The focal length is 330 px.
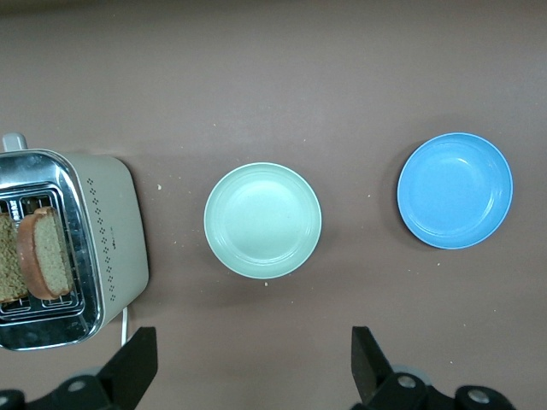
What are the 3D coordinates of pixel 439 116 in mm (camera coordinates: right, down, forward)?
(283, -159, 568)

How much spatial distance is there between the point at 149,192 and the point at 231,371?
0.363m

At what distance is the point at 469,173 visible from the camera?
571mm

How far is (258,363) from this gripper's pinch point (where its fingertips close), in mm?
504

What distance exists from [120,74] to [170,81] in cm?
8.5

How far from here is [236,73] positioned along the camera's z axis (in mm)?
559

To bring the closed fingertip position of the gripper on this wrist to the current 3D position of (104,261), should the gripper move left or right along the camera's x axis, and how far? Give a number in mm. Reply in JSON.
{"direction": "left", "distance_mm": 216}

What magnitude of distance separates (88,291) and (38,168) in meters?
0.161

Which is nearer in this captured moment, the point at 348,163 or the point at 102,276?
the point at 102,276

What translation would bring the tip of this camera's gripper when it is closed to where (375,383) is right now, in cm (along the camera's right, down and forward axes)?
(4.5, -0.2, -5.1)

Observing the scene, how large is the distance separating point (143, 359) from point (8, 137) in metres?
0.457

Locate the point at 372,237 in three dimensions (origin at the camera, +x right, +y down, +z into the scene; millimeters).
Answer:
(171, 52, 590)

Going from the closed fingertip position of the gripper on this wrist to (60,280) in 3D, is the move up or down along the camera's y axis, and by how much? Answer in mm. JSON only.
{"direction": "down", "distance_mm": 23}

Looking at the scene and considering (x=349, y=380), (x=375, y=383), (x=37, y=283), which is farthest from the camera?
(x=349, y=380)

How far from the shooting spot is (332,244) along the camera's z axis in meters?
0.591

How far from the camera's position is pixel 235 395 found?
2.034ft

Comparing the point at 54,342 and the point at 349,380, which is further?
the point at 349,380

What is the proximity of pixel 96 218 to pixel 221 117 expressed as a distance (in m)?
0.260

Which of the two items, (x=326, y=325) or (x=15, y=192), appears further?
(x=326, y=325)

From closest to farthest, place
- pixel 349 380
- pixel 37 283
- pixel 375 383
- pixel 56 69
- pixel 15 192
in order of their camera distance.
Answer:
pixel 375 383
pixel 37 283
pixel 15 192
pixel 56 69
pixel 349 380

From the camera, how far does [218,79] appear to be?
0.560m

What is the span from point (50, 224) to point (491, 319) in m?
0.727

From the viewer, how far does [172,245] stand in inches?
23.20

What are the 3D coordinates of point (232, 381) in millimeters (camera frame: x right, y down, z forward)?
(-81, 324, 617)

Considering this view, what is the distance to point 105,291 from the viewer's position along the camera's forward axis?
43.0 centimetres

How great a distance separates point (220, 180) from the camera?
57.8 centimetres

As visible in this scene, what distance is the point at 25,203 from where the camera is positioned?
401mm
